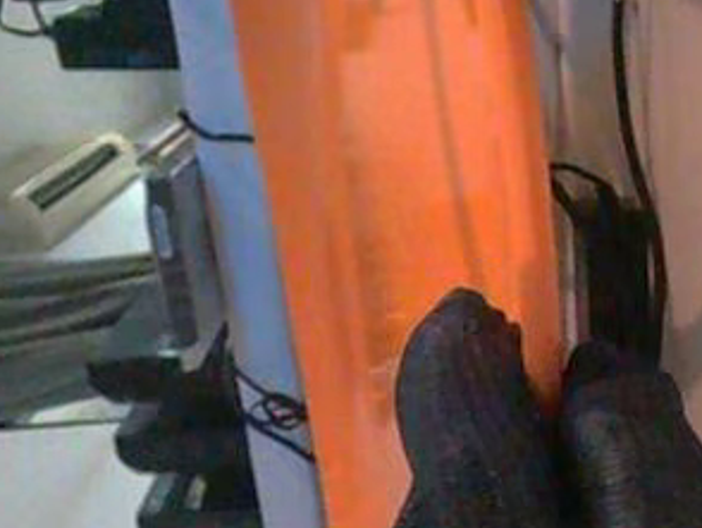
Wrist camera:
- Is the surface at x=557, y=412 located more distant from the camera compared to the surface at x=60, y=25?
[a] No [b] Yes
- a
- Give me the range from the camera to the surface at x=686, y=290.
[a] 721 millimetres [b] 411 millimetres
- b
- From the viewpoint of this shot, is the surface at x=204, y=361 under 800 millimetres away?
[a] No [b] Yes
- b
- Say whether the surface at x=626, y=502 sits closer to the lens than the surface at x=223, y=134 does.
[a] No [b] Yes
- b
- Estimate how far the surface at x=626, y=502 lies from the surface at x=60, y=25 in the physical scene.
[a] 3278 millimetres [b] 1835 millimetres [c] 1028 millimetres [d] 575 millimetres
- d
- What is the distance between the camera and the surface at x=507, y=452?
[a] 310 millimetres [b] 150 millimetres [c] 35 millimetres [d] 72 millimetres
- d
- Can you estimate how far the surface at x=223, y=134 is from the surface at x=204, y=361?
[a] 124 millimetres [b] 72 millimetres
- a
